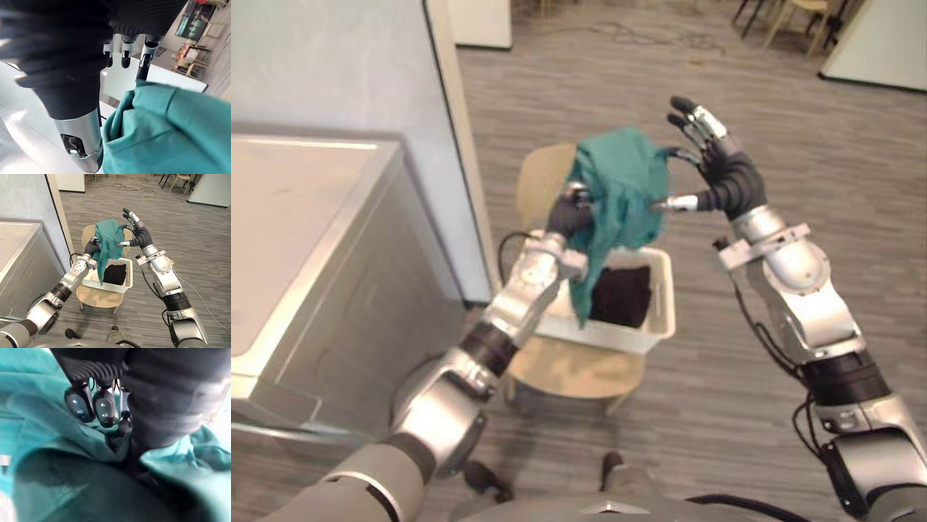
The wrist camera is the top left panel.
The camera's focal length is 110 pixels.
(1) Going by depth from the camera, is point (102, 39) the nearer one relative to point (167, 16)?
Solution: Yes.
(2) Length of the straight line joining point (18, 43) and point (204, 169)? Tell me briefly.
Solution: Estimated: 13.6 centimeters.
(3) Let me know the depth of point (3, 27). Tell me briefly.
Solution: The camera is 4.1 centimeters from point (3, 27).
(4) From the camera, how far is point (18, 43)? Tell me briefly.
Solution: That's 4.2 centimeters.
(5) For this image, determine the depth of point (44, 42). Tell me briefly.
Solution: It's about 4.2 centimeters away.
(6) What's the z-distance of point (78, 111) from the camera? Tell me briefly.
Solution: Around 6.7 centimeters.
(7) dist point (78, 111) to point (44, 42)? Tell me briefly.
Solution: Best guess: 4.0 centimeters.
